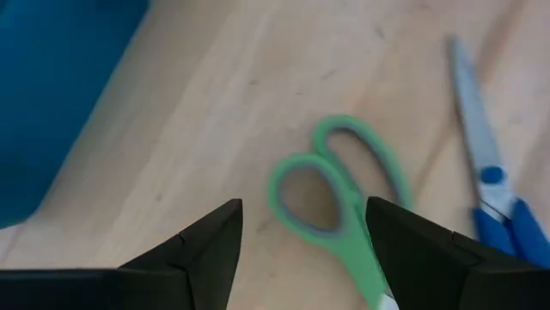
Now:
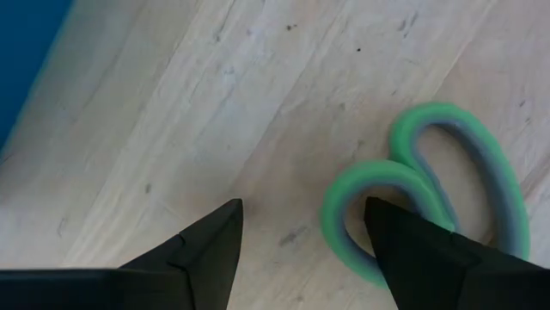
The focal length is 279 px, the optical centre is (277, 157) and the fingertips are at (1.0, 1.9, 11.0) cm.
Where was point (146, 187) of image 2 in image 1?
[158, 196]
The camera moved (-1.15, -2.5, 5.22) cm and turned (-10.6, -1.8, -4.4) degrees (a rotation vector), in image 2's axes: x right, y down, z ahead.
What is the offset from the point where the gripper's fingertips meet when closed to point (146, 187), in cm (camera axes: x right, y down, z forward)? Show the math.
Match in image 1: (158, 196)
Lens distortion: small
Corrected for the turn = (158, 196) rotated by (10.6, 1.8, 4.4) degrees = (168, 135)
Disparity in y = 135 - 187 = -52 px
Pixels from centre = 135 - 157 = -22 px
Depth = (focal length * move down - pixels from centre * move ahead) / disparity = (279 * (-2.5) - (-22) * 5.22) / (-52) = (-697.5 - (-114.84)) / (-52) = -582.66 / (-52) = 11.2 cm
Right of the camera = (x - centre x) * depth / focal length = (146 - 277) * 11.2 / 279 = -5.3 cm
Down from the camera = (y - centre y) * depth / focal length = (187 - 157) * 11.2 / 279 = 1.2 cm
From the fingertips = (right, down, depth) - fingertips = (-5.3, 1.2, 11.2) - (1.0, 1.9, 11.0) = (-6.3, -0.7, 0.2) cm
Between the fingers? no
